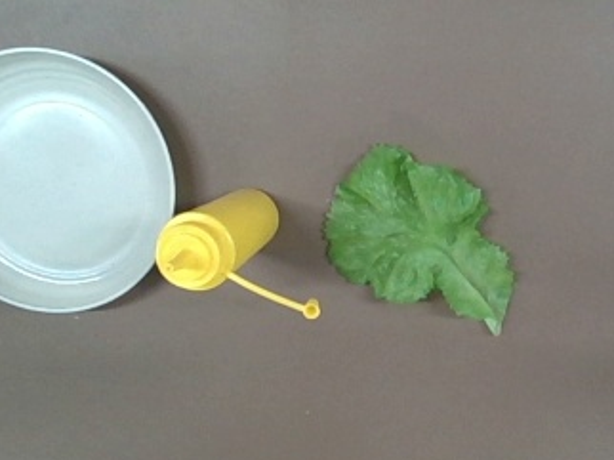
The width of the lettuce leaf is 5.5 inches.
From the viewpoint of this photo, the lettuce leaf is 22.1 inches away.
